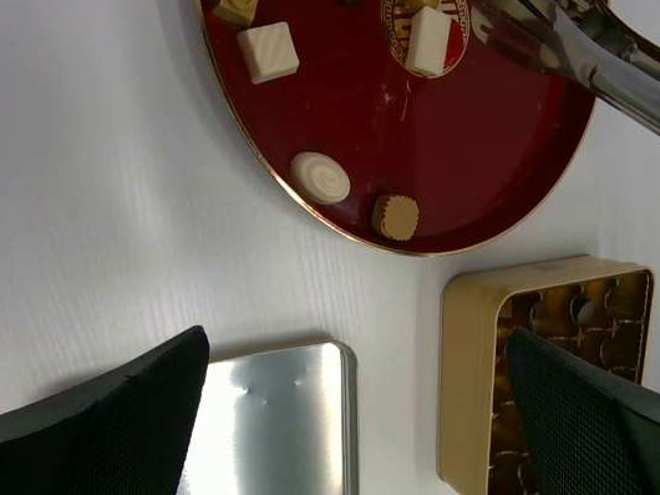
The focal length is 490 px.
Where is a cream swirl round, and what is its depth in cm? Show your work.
Location: (320, 176)
Edge pixels: (297, 154), (343, 200)
Size in pixels = sqrt((343 - 297)^2 + (200 - 154)^2) = 65 px
Physical size: about 3.8 cm
Depth = focal length * physical size / size in pixels = 490 * 3.8 / 65 = 28.6 cm
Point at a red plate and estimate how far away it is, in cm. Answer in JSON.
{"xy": [475, 141], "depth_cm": 35.2}
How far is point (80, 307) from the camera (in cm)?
25.1
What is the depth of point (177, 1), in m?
0.246
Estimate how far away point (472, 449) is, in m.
0.357
